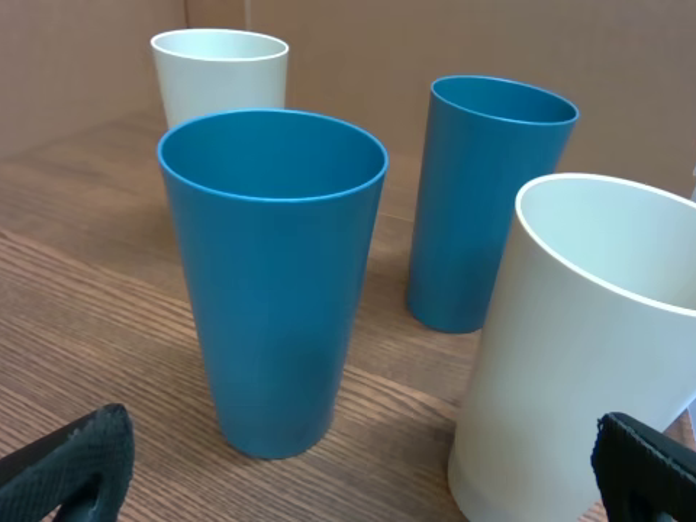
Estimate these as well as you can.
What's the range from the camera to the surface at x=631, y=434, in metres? Roughly 0.08 metres.
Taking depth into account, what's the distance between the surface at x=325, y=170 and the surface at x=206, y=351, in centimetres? Roughly 10 centimetres in a straight line.
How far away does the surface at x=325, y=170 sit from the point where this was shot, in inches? The depth is 9 inches.
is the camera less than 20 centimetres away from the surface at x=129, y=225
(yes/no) no
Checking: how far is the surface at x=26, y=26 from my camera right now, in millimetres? I'd say 496 millimetres.
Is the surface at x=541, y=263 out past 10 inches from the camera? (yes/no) no
